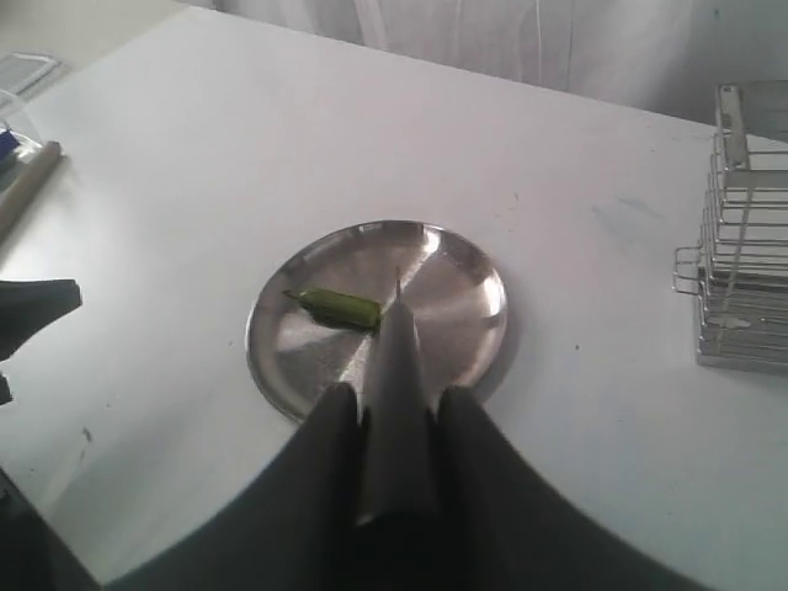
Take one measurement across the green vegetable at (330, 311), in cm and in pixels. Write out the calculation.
Physical size ≈ 3.2 cm
Edges: (327, 323), (335, 292)
Apparent size = sqrt((335 - 327)^2 + (323 - 292)^2) = 32 px
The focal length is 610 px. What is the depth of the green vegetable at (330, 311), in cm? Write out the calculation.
Distance from the camera = focal length * physical size / apparent size = 610 * 3.2 / 32 = 61.0 cm
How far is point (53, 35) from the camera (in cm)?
127.1
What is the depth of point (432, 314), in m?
0.584
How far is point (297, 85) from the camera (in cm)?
92.9
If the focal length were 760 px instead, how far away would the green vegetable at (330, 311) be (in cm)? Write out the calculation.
Distance from the camera = focal length * physical size / apparent size = 760 * 3.2 / 32 = 76.0 cm
